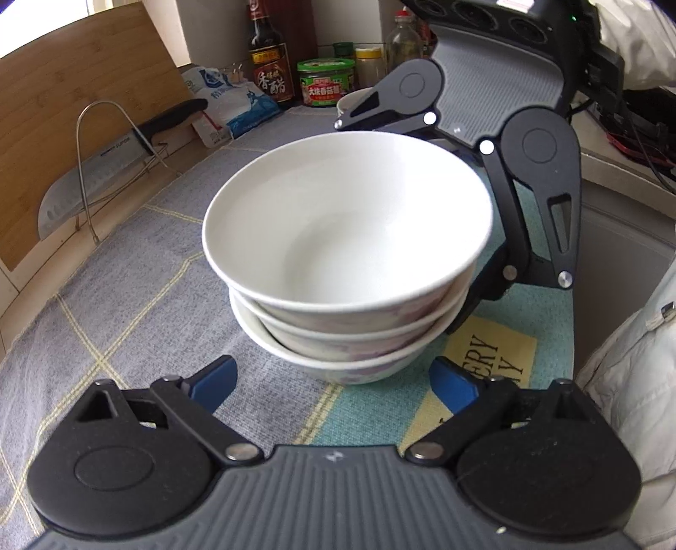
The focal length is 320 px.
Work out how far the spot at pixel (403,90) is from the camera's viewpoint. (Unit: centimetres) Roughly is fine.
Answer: 16
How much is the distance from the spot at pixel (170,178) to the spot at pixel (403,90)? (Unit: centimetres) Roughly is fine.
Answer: 34
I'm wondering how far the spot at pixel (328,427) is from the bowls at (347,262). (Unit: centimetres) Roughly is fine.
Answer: 8
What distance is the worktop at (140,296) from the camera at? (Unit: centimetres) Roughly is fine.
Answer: 22
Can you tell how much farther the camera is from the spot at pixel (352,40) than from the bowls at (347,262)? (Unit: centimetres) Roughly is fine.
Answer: 34
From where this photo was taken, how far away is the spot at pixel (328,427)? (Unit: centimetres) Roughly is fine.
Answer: 14
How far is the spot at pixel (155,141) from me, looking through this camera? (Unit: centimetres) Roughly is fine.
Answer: 35
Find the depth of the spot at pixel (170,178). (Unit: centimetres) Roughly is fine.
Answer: 38
